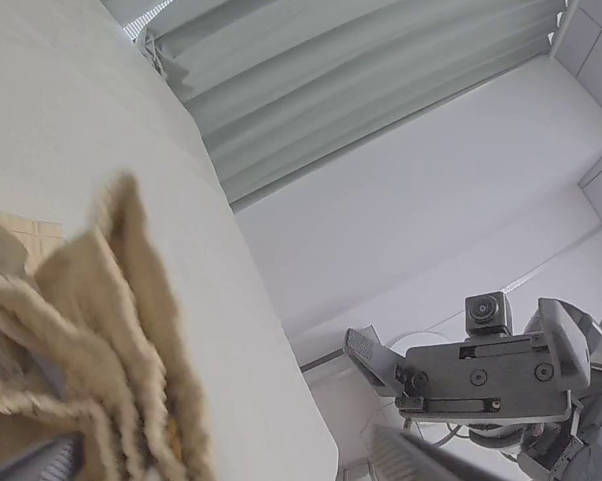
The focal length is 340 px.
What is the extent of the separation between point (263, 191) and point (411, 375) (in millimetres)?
2021

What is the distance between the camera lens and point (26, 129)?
0.226m

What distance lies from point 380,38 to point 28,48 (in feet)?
5.230

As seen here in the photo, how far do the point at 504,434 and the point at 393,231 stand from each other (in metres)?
2.036

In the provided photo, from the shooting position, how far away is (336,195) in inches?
86.33

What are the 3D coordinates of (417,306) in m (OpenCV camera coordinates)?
(0.867, 0.473, 2.510)

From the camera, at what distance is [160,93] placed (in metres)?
0.994

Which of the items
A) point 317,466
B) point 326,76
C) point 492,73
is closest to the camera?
point 317,466

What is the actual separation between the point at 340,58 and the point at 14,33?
151.2cm

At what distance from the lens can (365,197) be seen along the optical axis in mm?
2189

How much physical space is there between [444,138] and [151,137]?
205.7 cm

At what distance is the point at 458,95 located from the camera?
2221 mm

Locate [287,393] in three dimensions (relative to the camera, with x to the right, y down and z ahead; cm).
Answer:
(-2.1, 31.8, 68.4)

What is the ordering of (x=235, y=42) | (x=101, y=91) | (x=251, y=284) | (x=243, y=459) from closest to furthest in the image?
(x=243, y=459)
(x=101, y=91)
(x=251, y=284)
(x=235, y=42)

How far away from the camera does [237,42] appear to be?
122.9 centimetres

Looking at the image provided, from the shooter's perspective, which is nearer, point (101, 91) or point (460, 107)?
point (101, 91)

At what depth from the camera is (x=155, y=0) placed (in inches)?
37.12

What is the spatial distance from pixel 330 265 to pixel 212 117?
114.2cm

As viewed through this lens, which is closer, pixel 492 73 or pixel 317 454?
pixel 317 454

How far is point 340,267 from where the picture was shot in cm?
217.8

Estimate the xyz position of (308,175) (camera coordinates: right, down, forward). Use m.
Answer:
(0.052, -0.416, 2.216)

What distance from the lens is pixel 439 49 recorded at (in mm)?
1733
